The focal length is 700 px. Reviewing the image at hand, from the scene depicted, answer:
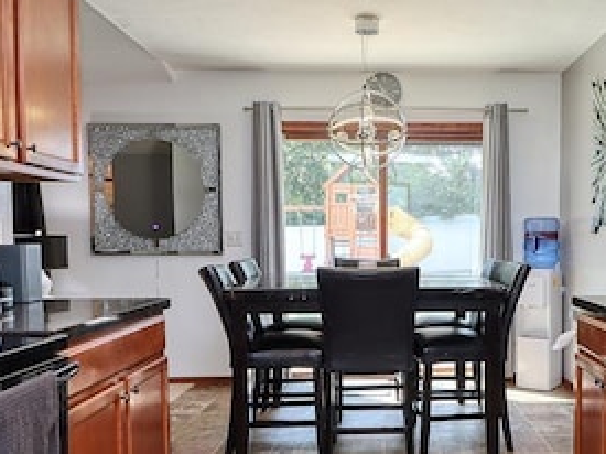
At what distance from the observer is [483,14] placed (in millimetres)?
4036

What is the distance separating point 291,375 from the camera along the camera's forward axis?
539cm

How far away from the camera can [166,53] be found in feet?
17.0

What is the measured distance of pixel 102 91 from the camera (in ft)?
19.0

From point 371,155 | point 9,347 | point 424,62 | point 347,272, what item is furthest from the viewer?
point 424,62

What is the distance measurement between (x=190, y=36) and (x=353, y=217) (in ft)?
5.80

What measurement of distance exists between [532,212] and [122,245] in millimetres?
3174

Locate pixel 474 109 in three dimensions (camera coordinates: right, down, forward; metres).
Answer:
(1.35, -0.91, 5.38)

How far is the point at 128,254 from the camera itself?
5.62m

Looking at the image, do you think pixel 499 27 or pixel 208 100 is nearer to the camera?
pixel 499 27

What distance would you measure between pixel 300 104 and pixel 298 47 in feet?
2.33

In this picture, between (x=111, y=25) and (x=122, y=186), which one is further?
(x=122, y=186)

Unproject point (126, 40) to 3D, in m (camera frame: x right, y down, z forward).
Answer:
(-1.08, -1.17, 4.83)

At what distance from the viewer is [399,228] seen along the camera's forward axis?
5.49 metres

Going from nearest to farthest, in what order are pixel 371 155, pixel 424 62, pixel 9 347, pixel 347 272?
1. pixel 9 347
2. pixel 347 272
3. pixel 371 155
4. pixel 424 62

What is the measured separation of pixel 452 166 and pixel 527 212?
2.28ft

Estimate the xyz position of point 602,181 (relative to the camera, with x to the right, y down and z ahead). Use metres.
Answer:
(1.95, -0.30, 4.33)

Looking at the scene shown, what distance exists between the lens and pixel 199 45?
4941mm

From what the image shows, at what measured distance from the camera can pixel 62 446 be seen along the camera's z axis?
173 cm

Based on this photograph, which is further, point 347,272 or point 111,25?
point 111,25

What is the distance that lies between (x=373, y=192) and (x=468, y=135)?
2.85ft

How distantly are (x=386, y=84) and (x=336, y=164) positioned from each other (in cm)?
89

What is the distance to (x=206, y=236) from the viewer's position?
18.2ft
